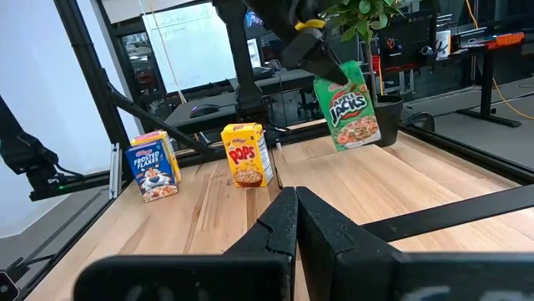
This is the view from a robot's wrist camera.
With the green box located at x=345, y=103 held still, would the gripper need to move right to line up with it? Return a boolean. -> true
Hey, is the yellow box located at x=245, y=146 at most 7 inches away from the gripper's fingertips if you measure in a straight line? Return a boolean. -> false
